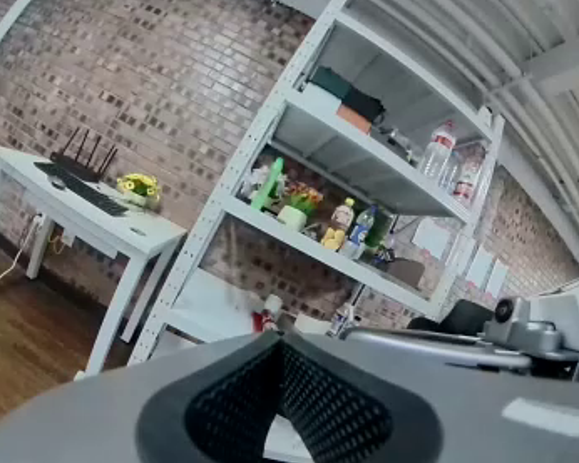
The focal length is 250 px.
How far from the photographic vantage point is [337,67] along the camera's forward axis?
43.47 inches

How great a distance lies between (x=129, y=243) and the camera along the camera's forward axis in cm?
73.4

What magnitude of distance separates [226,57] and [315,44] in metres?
0.803

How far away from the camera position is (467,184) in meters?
0.961

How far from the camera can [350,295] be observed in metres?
1.553

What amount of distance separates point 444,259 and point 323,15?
1.694m

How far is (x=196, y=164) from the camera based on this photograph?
4.312ft

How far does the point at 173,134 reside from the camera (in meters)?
1.271

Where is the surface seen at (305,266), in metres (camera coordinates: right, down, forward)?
(0.094, 0.207, 1.480)

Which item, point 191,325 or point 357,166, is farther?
point 357,166

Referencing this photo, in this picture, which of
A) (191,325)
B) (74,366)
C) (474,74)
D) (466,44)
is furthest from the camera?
(474,74)

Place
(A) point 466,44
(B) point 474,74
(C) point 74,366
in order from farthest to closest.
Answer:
(B) point 474,74, (A) point 466,44, (C) point 74,366

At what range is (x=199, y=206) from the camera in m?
1.339

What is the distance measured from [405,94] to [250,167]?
87.3cm

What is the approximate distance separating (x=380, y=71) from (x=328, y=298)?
1270mm

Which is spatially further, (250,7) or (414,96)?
(250,7)

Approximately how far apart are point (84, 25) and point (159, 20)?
561 mm

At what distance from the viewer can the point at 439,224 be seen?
5.415ft

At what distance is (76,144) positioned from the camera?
1152mm

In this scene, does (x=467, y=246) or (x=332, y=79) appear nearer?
(x=332, y=79)

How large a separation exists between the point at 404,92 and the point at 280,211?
817 mm

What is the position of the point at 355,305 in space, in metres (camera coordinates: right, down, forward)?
(0.411, 0.461, 1.536)

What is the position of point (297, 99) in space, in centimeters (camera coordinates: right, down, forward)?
(2.8, -43.6, 76.5)
